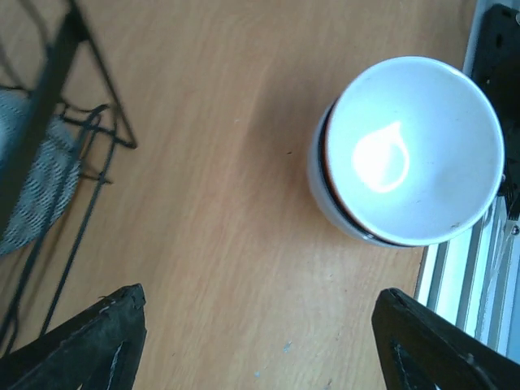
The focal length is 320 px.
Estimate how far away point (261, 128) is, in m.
0.279
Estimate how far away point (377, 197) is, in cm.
23.8
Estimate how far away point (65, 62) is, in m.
0.116
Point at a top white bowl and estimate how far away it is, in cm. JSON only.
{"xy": [414, 146], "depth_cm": 23.7}
